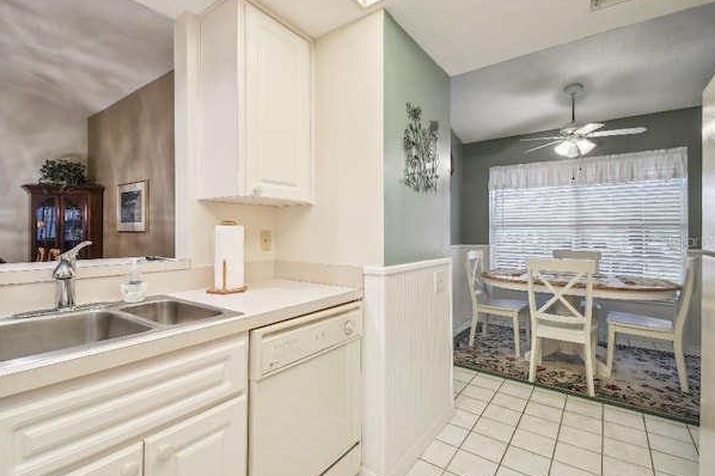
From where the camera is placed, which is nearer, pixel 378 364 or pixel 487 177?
pixel 378 364

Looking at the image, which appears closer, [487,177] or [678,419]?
[678,419]

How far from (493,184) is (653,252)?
6.15 feet

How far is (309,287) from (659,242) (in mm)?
4087

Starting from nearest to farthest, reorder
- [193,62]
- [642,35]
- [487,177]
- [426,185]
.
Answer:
[193,62]
[426,185]
[642,35]
[487,177]

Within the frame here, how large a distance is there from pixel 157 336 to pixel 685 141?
501 cm

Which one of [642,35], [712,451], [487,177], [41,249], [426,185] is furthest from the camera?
[487,177]

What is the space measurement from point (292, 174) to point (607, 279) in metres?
3.10

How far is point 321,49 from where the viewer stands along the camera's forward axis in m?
1.82

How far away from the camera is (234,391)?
1084 millimetres

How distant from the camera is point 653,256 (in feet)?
12.4

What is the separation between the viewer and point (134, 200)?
120 inches

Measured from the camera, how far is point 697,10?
7.42 feet

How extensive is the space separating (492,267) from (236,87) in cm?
419

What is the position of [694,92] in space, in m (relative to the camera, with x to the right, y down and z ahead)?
(3.24, -1.40, 3.37)

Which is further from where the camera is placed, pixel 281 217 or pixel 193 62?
pixel 281 217

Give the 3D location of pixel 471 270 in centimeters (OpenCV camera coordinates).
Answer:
(122, 36, 367)

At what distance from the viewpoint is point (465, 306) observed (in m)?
4.66

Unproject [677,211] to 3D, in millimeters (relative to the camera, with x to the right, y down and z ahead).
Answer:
(3399, -285, 3707)

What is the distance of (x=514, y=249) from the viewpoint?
15.1 ft

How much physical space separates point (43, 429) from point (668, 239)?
5.04m

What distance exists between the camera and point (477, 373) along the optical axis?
2.92 m

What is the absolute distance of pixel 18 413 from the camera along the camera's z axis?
0.68m
